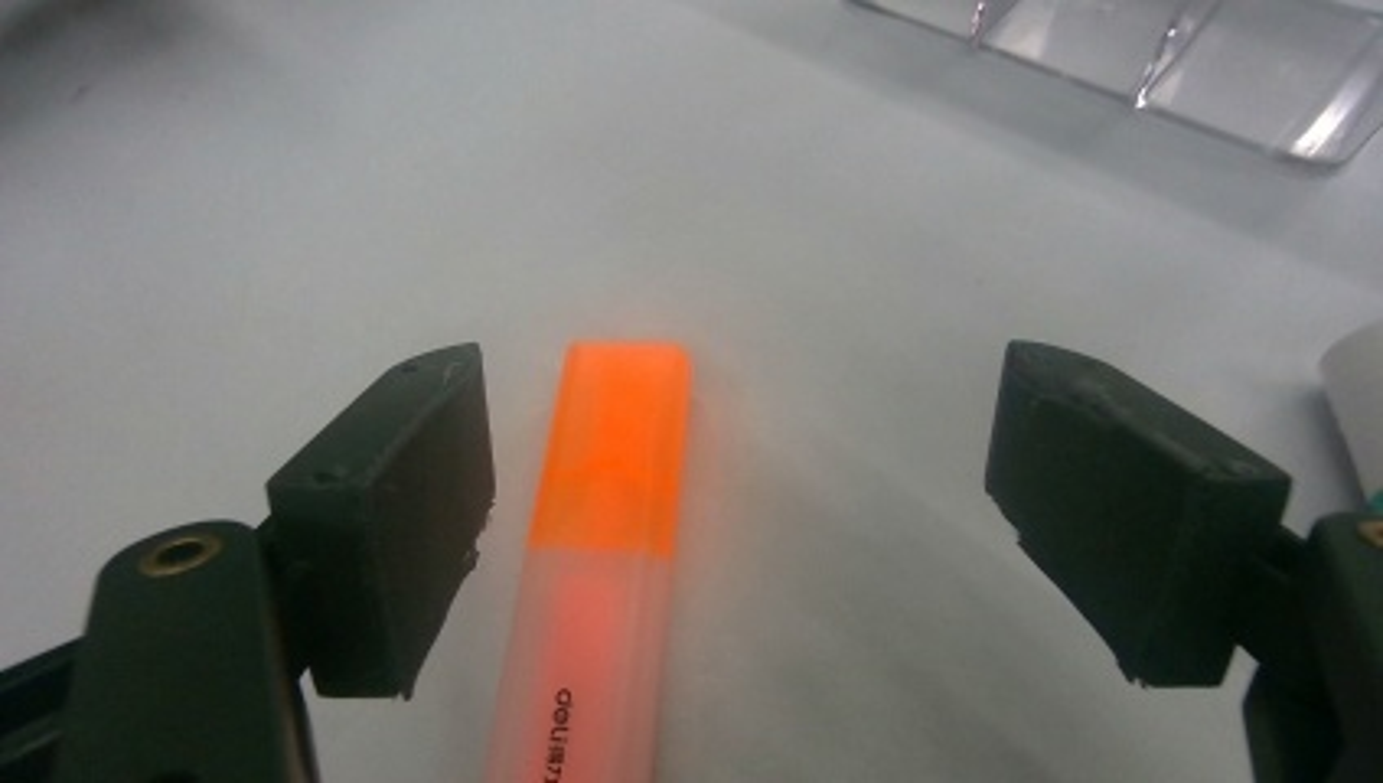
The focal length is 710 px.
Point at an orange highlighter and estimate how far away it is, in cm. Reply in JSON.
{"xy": [572, 735], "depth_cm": 10.3}
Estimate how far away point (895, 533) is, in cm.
12.4
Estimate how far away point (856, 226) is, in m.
0.158
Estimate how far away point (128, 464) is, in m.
0.150
